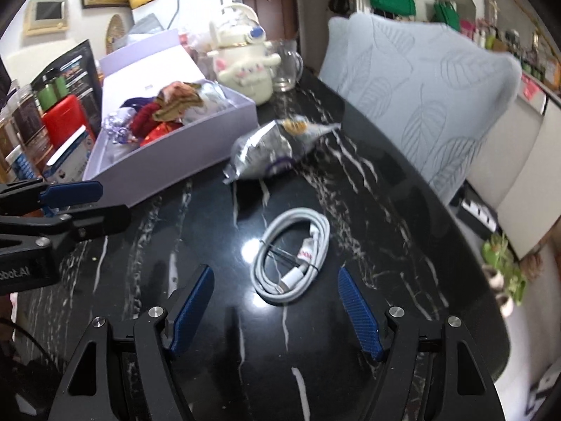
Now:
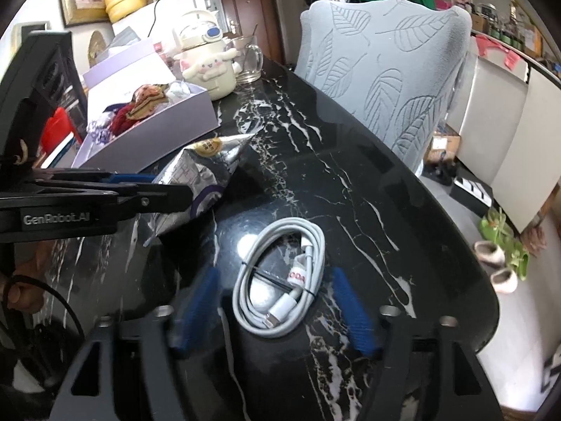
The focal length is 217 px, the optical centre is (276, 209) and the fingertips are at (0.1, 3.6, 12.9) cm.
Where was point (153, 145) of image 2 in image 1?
[189, 158]
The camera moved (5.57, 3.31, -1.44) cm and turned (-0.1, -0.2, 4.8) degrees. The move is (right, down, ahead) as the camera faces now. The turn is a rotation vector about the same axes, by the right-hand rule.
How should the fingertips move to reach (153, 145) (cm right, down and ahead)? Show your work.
Same point in image 1: (189, 158)
Lens distortion: too large to triangulate
Depth by eye ≈ 23.7 cm
Right of the camera ≈ -15.8 cm
Down from the camera ≈ -8.2 cm
From the fingertips = (right, down, depth) - fingertips = (-15.8, -8.2, 23.7) - (0.1, 3.6, 12.9) = (-15.9, -11.8, 10.8) cm
Between the fingers? no
